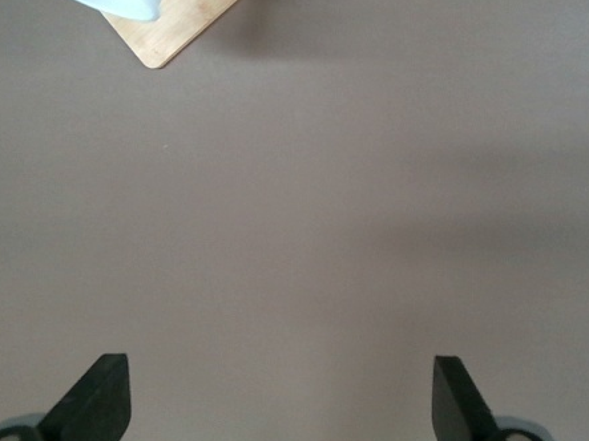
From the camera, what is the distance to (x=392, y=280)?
2.107ft

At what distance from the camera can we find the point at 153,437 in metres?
0.727

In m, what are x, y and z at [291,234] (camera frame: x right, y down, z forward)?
(-0.003, 0.017, 0.640)

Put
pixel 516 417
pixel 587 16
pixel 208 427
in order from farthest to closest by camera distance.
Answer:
pixel 208 427 → pixel 516 417 → pixel 587 16

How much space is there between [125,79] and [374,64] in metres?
0.295

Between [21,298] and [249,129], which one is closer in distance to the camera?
[249,129]

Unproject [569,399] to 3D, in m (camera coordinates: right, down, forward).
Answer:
(0.354, 0.230, 0.659)

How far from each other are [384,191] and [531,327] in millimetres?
253

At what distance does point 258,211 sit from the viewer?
0.636 m

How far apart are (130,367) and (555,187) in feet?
1.920

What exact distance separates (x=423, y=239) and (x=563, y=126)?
20.8cm

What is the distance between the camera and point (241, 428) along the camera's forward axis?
2.333 feet

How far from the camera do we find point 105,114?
0.625m

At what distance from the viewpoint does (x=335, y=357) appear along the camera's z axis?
67.4 cm

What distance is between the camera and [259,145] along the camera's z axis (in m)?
0.616

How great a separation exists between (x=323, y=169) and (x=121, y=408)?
0.486 m

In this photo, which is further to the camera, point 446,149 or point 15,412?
point 15,412

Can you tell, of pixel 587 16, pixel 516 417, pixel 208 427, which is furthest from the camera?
pixel 208 427

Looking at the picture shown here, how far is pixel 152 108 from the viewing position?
61.8 cm

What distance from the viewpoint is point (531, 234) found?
2.008 ft

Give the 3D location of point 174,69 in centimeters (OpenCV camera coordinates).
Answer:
(-14.1, -17.9, 60.4)

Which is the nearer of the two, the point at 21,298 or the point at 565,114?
the point at 565,114

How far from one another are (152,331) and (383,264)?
31.3 cm
